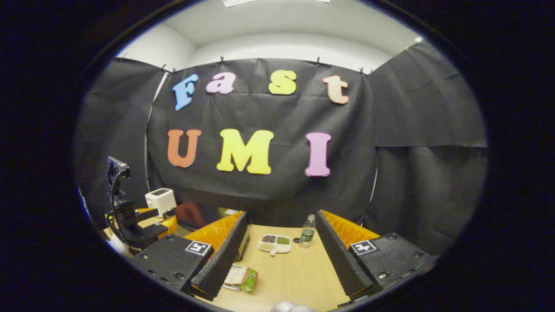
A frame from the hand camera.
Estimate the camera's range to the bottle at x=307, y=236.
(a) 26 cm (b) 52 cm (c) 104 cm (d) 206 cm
(b)

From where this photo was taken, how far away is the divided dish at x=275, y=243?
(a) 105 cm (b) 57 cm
(b)

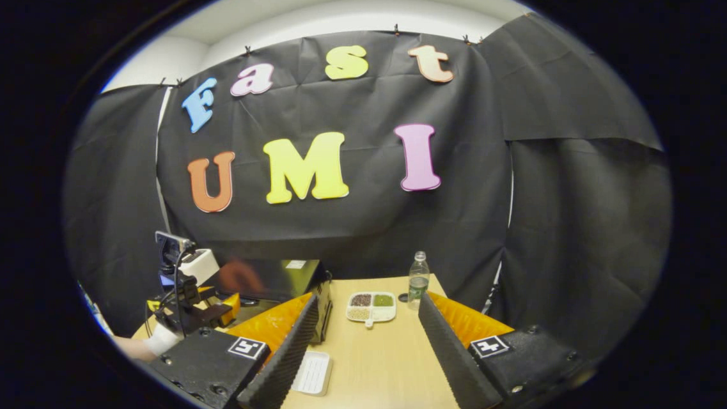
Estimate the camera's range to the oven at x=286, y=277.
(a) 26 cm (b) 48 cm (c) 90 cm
(b)

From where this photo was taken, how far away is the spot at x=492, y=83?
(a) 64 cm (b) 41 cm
(a)

